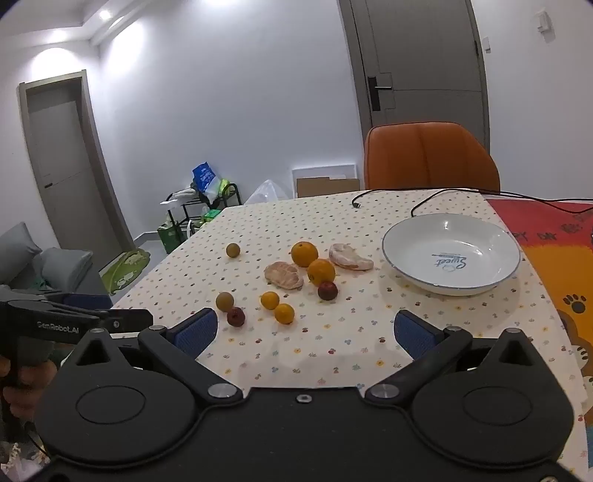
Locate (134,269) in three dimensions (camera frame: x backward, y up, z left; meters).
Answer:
(-2.166, -0.218, 1.533)

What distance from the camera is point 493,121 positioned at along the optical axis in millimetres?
1312

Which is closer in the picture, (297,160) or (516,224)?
(516,224)

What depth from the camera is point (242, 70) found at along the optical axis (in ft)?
5.381

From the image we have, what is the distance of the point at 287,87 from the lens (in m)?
1.645

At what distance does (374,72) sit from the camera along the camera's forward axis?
4.796ft

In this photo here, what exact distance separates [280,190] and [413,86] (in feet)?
3.782

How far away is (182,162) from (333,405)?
95.69 inches

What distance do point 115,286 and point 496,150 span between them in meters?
3.040

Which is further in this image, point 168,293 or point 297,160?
point 297,160

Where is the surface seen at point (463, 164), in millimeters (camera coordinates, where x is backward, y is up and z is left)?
(-744, 256, -502)

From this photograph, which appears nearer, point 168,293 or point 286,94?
point 168,293

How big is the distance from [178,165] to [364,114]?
156.3cm

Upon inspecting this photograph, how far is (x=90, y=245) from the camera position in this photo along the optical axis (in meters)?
2.105

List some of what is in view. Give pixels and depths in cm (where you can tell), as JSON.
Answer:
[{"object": "empty white bowl", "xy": [450, 254], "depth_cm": 38.1}, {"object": "colourful mat", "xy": [556, 260]}]

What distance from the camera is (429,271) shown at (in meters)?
0.359

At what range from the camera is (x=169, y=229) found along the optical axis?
7.187ft

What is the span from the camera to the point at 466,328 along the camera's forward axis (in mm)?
263
